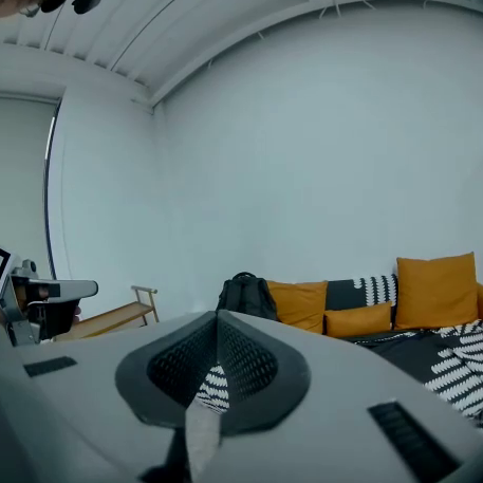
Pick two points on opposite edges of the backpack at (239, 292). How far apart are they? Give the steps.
Physical span ~ 27.8 cm
Edges: (222, 289), (272, 298)
Span in the image = sqrt((272 - 222)**2 + (298 - 289)**2) = 51 px
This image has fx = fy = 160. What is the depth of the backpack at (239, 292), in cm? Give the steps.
Depth = focal length * physical span / span in the image = 160 * 27.8 / 51 = 87.2 cm
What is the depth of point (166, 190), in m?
1.448
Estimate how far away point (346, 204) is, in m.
0.742
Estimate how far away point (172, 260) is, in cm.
145.8
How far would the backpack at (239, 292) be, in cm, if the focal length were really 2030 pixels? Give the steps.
Depth = focal length * physical span / span in the image = 2030 * 27.8 / 51 = 1106.5 cm
